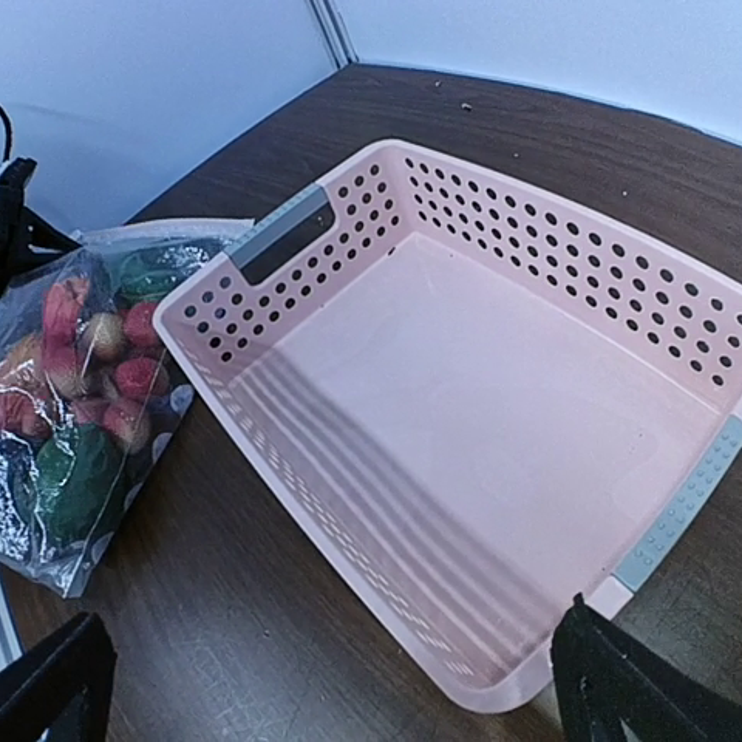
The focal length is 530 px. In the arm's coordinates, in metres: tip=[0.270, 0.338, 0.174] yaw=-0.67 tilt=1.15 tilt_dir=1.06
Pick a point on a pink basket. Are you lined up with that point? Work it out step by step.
Pink basket: at (495, 393)
Where the gripper would land if it went straight down: (454, 696)
Offset right in the picture ~ 0.046 m
Offset up in the picture ~ 0.161 m
Picture right, in the arm's axes = (cos(yaw), sin(yaw)) = (cos(-0.67), sin(-0.67)) = (0.784, -0.621)
Picture up, in the arm's axes = (-sin(yaw), cos(yaw)) = (0.621, 0.784)
Move = offset right * picture right + offset up * picture up = 0.046 * (0.784, -0.621) + 0.161 * (0.621, 0.784) = (0.136, 0.098) m
New position = tip + move = (0.270, 0.338) + (0.136, 0.098) = (0.406, 0.436) m
Distance to move = sqrt(0.136**2 + 0.098**2) = 0.168 m
Lined up (within 0.02 m)? 0.168 >= 0.02, so no
